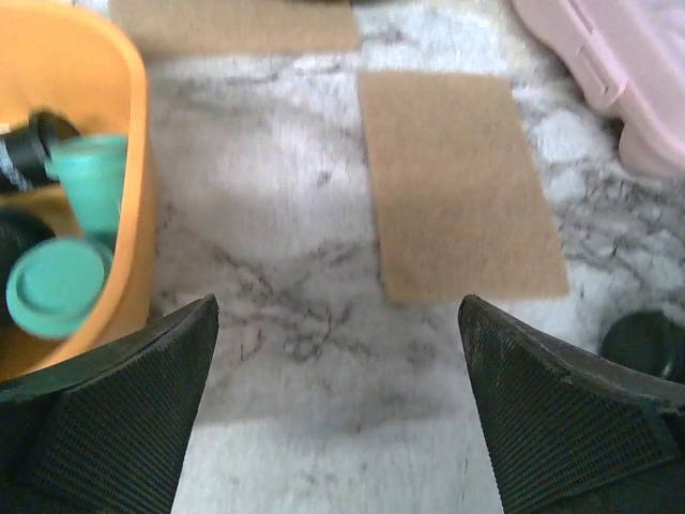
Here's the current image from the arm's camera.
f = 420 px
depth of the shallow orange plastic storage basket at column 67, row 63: 0.185m.
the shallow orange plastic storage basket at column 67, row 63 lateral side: Left.
